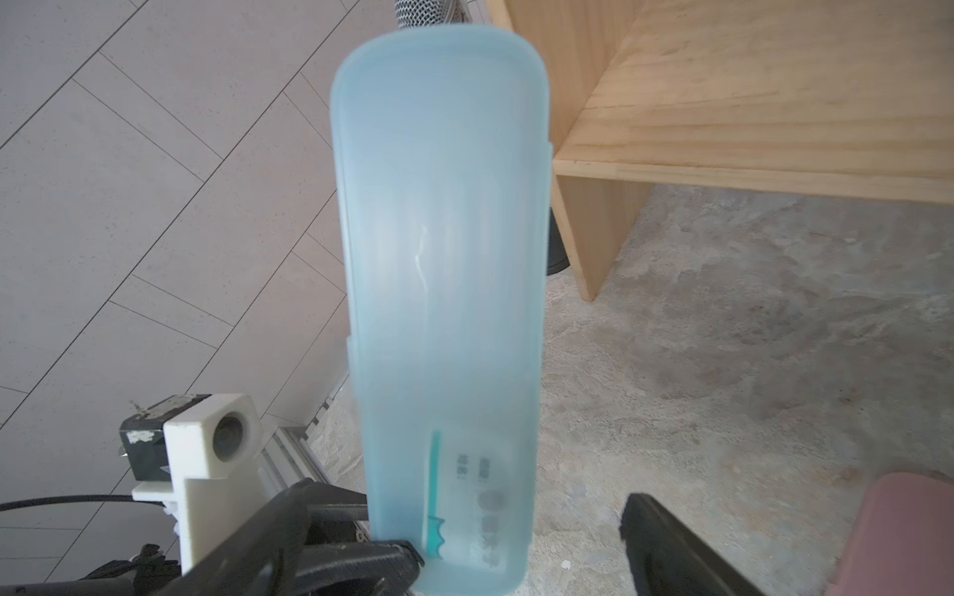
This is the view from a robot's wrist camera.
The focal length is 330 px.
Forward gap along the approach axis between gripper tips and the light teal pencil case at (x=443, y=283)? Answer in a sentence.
In the pointing direction, the distance still to close between the jaws and the light teal pencil case is 0.055 m.
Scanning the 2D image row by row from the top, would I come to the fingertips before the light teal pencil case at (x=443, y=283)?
No.
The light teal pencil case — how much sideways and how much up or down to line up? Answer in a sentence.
The horizontal and vertical correction to target the light teal pencil case is 0.008 m left and 0.041 m up.
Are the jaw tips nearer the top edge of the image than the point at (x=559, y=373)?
No.
